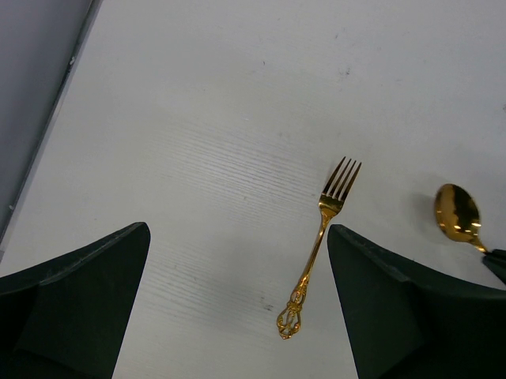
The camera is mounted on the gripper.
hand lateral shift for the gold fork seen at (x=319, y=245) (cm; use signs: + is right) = +8.1
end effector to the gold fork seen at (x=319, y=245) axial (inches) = 3.5
